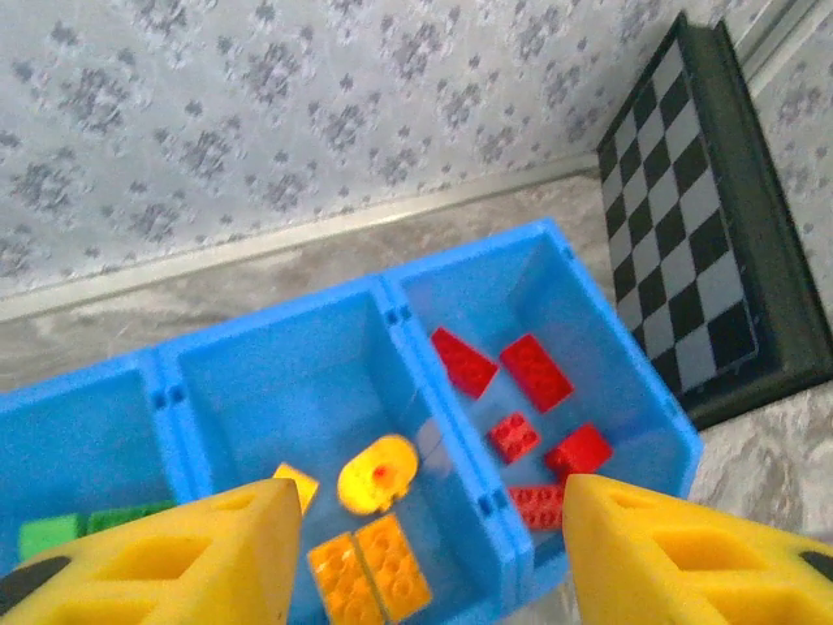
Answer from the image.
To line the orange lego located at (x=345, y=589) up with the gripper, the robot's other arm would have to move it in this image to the right.
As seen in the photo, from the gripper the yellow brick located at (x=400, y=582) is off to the left.
